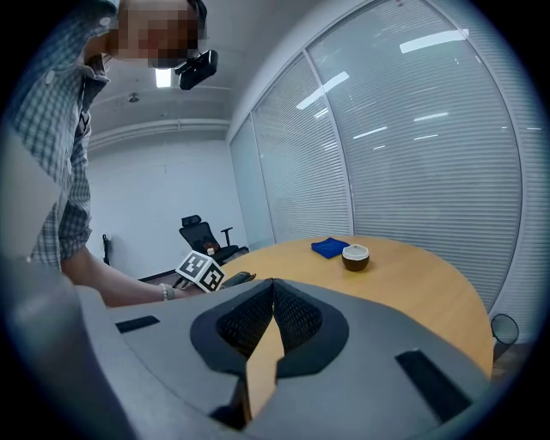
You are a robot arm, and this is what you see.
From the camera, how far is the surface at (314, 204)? ~109.4 cm
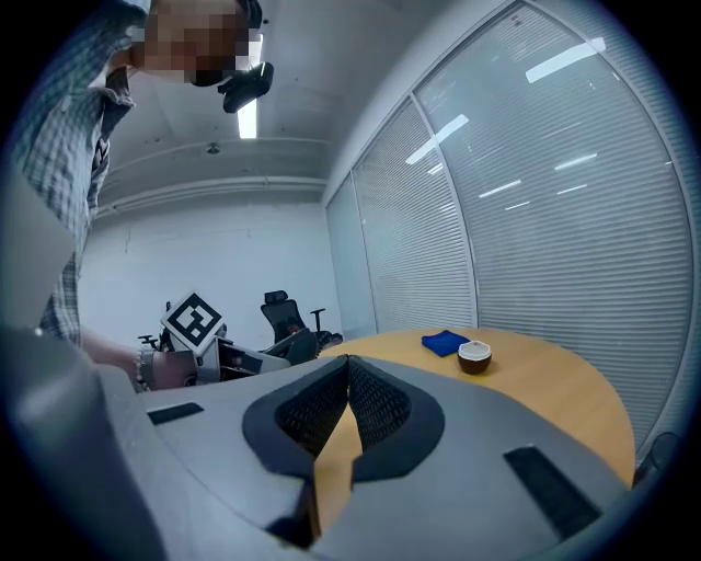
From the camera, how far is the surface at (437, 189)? ~88.2 cm
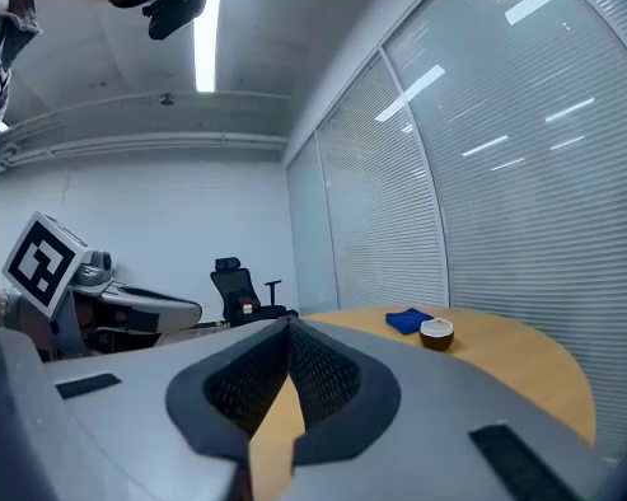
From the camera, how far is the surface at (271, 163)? ~282.7 cm
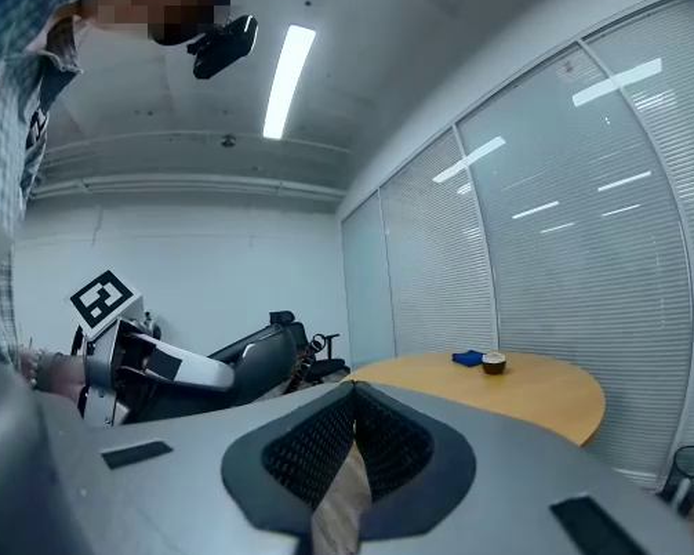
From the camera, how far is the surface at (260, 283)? ~277.2 cm
